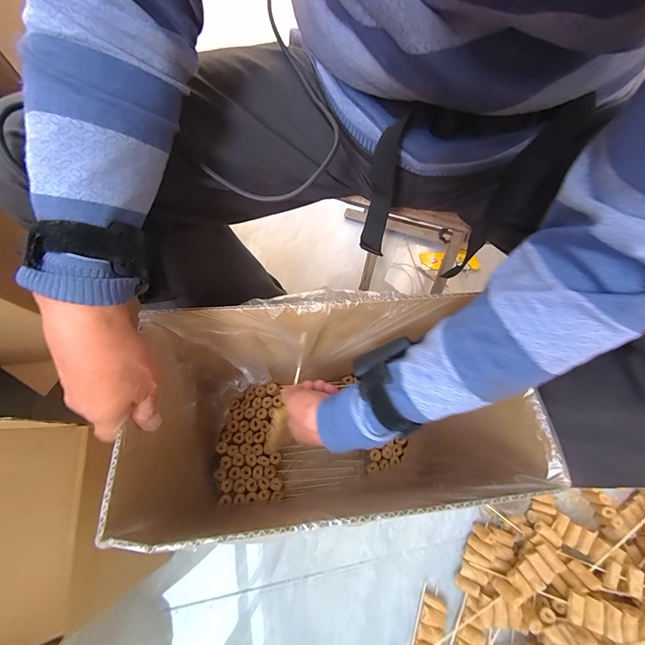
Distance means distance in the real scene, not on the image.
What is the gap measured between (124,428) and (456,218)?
434 mm

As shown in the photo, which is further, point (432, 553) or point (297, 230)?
point (297, 230)

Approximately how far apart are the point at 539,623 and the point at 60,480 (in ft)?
2.10

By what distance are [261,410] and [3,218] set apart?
40.0cm

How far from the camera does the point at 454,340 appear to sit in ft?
0.79

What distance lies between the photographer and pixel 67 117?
19.2 centimetres

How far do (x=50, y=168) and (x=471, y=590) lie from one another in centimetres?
69.7

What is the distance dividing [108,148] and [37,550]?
35.3 cm

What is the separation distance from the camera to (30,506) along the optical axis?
0.970ft

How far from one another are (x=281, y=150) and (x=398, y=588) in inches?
25.38

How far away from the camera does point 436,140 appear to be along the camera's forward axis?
28.5 cm

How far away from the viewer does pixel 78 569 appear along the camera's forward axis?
31.9 cm

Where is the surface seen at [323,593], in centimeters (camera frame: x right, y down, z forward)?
(0.2, 42.2, 49.6)

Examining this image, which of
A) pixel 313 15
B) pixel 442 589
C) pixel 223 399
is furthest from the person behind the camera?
pixel 442 589

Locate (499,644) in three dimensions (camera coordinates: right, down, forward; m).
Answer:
(0.264, 0.480, 0.474)

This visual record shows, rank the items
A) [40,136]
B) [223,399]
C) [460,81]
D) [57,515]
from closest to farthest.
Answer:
[40,136] → [460,81] → [57,515] → [223,399]

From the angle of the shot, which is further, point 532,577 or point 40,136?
point 532,577

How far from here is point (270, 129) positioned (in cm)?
31.7

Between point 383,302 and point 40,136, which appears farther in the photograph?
point 383,302

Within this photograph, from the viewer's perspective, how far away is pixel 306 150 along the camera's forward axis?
0.33m

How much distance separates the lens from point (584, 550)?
508mm

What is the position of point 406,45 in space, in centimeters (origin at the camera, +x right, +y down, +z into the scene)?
(5.1, -16.8, 19.3)

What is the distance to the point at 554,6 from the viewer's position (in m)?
0.16
